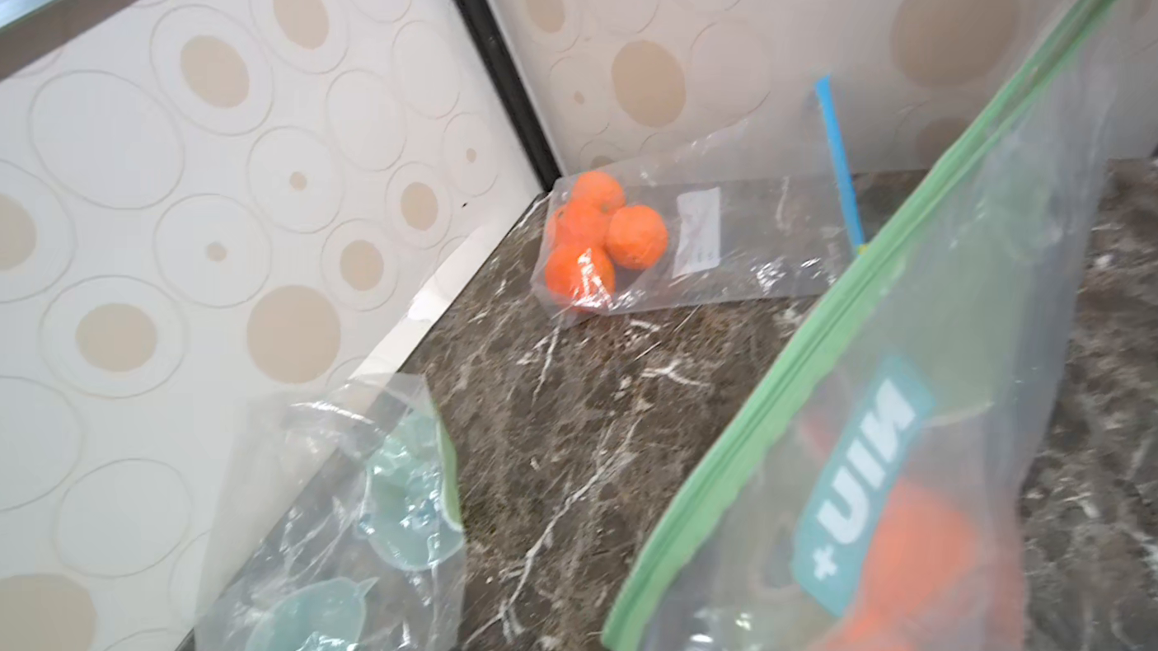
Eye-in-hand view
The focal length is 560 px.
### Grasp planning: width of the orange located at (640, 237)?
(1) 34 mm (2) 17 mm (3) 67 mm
3

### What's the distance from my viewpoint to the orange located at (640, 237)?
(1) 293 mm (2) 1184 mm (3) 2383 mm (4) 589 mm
4

